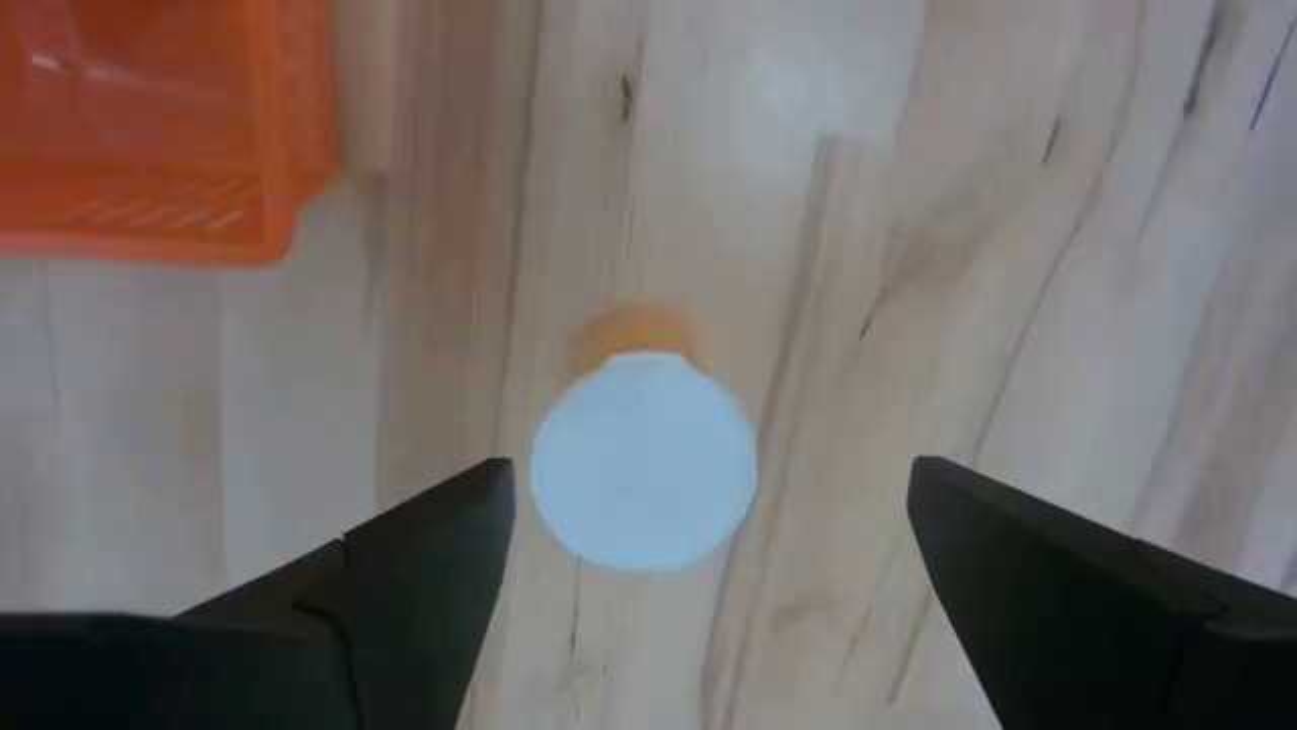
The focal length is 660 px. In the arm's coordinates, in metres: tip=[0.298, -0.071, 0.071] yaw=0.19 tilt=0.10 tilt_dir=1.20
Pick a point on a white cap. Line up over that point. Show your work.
White cap: pixel (645, 443)
Spot straight below the gripper: (701, 438)
Gap right in the image ≈ -0.010 m
Gap up in the image ≈ -0.001 m
Image right, in the arm's axes = (cos(yaw), sin(yaw)) = (cos(0.19), sin(0.19)) = (0.982, 0.189)
Image up, in the arm's axes = (-sin(yaw), cos(yaw)) = (-0.189, 0.982)
Move = gap right * image right + gap up * image up = -0.010 * (0.982, 0.189) + (-0.001) * (-0.189, 0.982) = (-0.010, -0.003) m
Goal = tip + move = (0.298, -0.071) + (-0.010, -0.003) = (0.288, -0.074) m
Distance to move = sqrt((-0.010)^2 + (-0.003)^2) = 0.010 m
Lined up to begin with (within 0.02 m)? 0.010 < 0.02, so yes
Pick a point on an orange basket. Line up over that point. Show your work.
Orange basket: pixel (169, 128)
Spot straight below the gripper: (701, 438)
Gap right in the image ≈ -0.129 m
Gap up in the image ≈ 0.060 m
Image right, in the arm's axes = (cos(yaw), sin(yaw)) = (cos(0.19), sin(0.19)) = (0.982, 0.189)
Image up, in the arm's axes = (-sin(yaw), cos(yaw)) = (-0.189, 0.982)
Move = gap right * image right + gap up * image up = -0.129 * (0.982, 0.189) + 0.060 * (-0.189, 0.982) = (-0.138, 0.035) m
Goal = tip + move = (0.298, -0.071) + (-0.138, 0.035) = (0.160, -0.036) m
Distance to move = sqrt((-0.138)^2 + 0.035^2) = 0.142 m
Lined up to begin with (within 0.02 m)? 0.142 >= 0.02, so no
